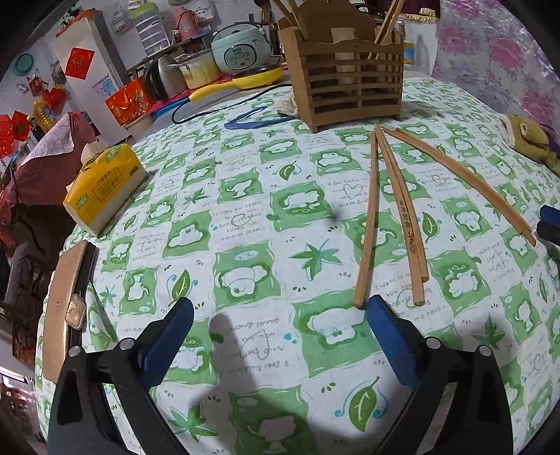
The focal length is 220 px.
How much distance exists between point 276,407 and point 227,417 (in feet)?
0.095

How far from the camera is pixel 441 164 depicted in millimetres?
172

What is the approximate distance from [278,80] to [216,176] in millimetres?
492

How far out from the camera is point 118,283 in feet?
0.503

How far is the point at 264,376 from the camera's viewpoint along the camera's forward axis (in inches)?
3.84

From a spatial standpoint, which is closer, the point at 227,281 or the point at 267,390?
the point at 267,390

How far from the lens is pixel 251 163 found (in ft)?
0.714

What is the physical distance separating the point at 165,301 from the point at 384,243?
0.159 m

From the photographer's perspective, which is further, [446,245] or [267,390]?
[446,245]

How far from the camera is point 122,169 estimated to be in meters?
0.217

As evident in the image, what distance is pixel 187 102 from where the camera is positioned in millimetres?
464

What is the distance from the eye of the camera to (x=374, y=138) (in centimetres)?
21.3

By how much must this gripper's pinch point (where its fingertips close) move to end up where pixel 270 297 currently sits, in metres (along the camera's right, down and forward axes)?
(-0.006, 0.001, -0.004)

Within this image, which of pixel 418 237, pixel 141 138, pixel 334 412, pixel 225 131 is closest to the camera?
pixel 334 412

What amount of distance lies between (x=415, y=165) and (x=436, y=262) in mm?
113

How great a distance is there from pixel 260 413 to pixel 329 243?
11.4 centimetres

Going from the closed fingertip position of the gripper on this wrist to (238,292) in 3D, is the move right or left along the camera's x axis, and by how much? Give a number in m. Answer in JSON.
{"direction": "left", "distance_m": 0.027}

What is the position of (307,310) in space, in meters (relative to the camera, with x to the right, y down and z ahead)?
(0.015, 0.041, 0.118)

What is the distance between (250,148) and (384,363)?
0.800 feet

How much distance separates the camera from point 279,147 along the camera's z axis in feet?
0.747

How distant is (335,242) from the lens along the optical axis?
0.467ft

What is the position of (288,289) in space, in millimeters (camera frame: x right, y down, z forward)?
(5, 31, 128)

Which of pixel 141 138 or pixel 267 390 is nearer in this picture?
pixel 267 390

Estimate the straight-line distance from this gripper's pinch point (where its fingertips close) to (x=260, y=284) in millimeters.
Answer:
14

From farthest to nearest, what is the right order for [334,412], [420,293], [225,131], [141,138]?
[141,138], [225,131], [420,293], [334,412]

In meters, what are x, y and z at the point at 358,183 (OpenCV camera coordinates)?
(0.067, -0.047, 0.172)

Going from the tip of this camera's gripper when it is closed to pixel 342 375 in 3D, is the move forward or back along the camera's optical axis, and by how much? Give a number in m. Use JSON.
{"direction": "back", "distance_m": 0.039}
